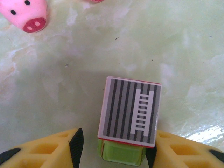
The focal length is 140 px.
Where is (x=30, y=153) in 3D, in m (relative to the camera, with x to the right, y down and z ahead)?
(-0.035, 0.030, 0.059)

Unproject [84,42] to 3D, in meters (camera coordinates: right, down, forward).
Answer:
(-0.021, -0.032, 0.105)

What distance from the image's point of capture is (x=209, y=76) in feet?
0.313

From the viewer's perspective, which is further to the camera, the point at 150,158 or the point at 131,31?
the point at 131,31

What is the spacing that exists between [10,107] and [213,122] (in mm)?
148

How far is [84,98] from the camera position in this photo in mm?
101

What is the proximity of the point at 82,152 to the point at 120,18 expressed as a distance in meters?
0.103

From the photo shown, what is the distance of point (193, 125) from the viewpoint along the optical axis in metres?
0.093

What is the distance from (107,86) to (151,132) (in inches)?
1.12

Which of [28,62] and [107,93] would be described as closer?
[107,93]

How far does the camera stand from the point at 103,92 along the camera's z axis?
0.329ft

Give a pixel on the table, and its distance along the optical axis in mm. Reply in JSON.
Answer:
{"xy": [175, 52], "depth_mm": 99}

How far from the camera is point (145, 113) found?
2.40 inches

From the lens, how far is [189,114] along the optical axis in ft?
0.309

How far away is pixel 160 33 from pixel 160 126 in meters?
0.067

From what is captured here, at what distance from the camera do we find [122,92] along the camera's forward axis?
0.205ft

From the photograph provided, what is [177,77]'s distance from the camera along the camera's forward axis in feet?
0.319
